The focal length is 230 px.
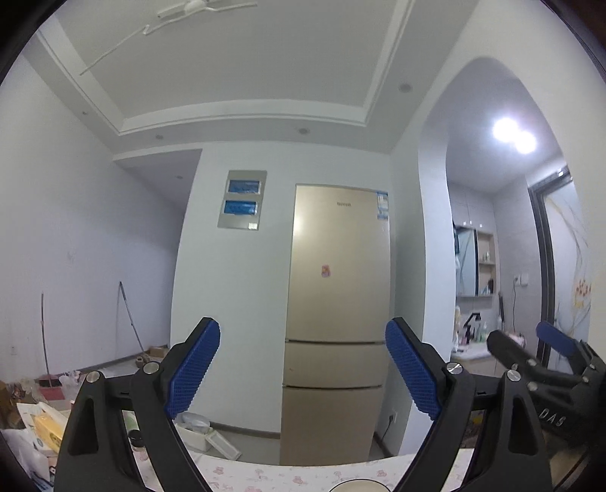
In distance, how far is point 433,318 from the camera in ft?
3.840

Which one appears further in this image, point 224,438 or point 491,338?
point 224,438

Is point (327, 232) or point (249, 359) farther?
point (249, 359)

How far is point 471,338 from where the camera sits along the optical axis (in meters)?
1.497

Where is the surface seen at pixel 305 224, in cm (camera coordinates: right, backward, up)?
(1.6, -118.1, 15.8)

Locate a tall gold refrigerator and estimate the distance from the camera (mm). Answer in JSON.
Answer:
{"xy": [337, 303], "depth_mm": 1111}

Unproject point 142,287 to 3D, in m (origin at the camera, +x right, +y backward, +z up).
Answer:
(-2.229, -2.666, -0.437)

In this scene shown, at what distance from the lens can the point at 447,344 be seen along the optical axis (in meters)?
1.140

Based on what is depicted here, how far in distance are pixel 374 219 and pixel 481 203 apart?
1603 millimetres

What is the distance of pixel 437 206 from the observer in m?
1.295

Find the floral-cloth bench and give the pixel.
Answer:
(265, 475)

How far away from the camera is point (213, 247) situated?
1676 millimetres

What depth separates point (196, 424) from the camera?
115.4 centimetres

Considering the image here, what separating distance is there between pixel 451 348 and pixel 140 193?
143.17 inches

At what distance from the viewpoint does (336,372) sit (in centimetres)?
104.8

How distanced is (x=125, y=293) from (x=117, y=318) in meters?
0.352

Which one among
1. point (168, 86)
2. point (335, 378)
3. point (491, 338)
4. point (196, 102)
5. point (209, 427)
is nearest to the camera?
point (491, 338)

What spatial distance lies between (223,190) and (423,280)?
159.7 cm

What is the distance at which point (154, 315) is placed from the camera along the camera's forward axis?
114.66 inches
